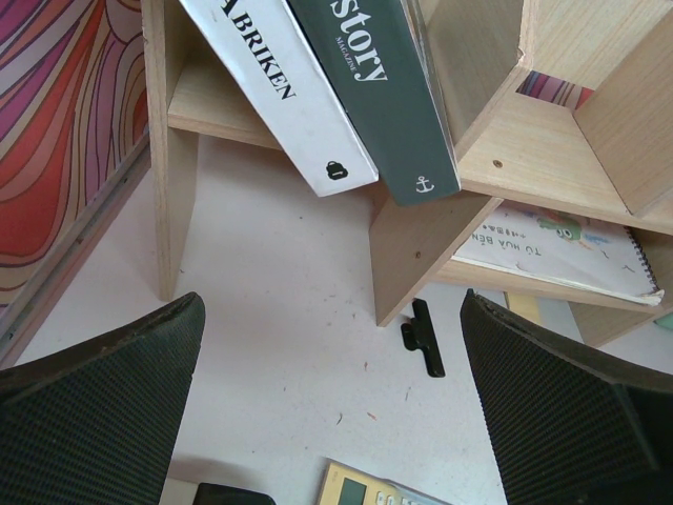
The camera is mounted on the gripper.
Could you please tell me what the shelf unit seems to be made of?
It seems to be made of light-coloured wood or a wood-effect board.
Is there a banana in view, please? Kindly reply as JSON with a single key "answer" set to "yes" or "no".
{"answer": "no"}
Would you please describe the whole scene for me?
The view looks down on a white surface with a pale wooden shelf unit holding two thick book-like items, one white and one dark green, and a spiral-bound pad. A black clip lies on the surface, and part of a yellowish calculator shows at the bottom edge. Two dark, ribbed gripper fingers reach in from the sides, and a colourful swirling pattern fills the upper left.
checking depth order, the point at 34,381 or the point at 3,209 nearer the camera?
The point at 34,381.
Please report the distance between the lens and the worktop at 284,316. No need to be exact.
Approximately 47 centimetres.
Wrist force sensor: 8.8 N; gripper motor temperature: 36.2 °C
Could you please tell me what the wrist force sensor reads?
It reads 8.8 N.
